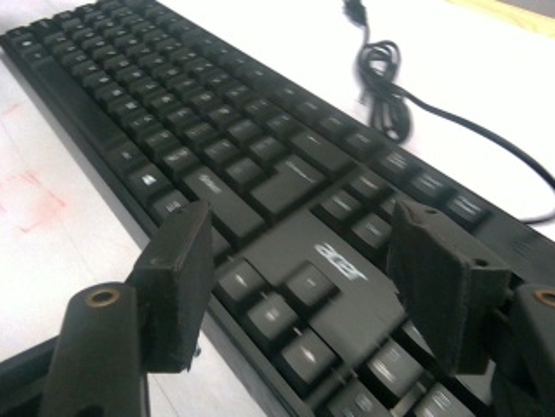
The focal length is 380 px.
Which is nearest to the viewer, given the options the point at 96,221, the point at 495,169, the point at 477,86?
the point at 96,221

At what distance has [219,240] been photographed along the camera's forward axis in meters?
0.16

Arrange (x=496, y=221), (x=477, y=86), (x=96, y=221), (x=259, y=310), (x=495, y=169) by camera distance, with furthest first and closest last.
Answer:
(x=477, y=86) > (x=495, y=169) > (x=96, y=221) > (x=496, y=221) > (x=259, y=310)

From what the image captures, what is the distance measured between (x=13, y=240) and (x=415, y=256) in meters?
0.19

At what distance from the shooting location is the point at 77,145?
20.7cm

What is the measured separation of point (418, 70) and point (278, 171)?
0.569 ft

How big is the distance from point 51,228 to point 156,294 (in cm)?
14.8

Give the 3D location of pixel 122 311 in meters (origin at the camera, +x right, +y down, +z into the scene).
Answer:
(-0.026, 0.017, 0.062)

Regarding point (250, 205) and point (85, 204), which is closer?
point (250, 205)

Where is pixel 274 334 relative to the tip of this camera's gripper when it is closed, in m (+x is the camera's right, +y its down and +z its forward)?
(-0.007, 0.038, 0.021)

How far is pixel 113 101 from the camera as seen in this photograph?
22.3cm

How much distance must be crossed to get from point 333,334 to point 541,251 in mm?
96

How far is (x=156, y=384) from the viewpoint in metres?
0.14

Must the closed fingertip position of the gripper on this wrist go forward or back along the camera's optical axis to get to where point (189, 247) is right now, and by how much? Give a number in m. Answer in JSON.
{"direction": "back", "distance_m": 0.035}

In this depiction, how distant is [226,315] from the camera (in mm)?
142

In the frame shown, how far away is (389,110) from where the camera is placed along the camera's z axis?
0.794 ft

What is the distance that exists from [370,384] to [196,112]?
168 millimetres

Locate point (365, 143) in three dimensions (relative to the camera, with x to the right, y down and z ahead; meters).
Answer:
(0.045, -0.033, 0.195)

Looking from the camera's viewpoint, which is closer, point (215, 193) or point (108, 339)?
point (108, 339)

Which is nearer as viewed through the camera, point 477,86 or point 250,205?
point 250,205

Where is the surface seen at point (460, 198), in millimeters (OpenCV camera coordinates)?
(82, -4, 171)

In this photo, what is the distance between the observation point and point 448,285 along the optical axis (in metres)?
0.07

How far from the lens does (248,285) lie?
146mm

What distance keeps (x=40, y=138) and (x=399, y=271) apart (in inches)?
9.18

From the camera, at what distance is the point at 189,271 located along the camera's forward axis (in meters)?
0.08

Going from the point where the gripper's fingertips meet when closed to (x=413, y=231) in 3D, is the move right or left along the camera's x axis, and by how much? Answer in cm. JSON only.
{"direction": "right", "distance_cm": 2.6}

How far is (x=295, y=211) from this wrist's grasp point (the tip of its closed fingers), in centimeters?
6.0
